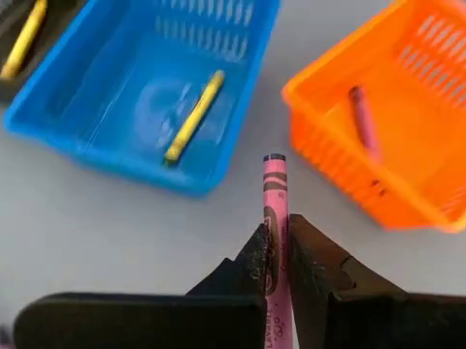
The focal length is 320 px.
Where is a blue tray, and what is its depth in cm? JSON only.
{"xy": [103, 103], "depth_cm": 22.1}
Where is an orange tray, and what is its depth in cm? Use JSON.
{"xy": [444, 68], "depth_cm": 23.8}
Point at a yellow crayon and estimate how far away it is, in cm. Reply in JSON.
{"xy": [189, 126], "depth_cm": 21.3}
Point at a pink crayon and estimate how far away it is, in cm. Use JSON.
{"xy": [276, 223], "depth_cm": 9.7}
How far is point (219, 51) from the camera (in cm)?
25.1
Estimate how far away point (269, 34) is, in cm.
19.1
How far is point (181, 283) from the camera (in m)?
0.18
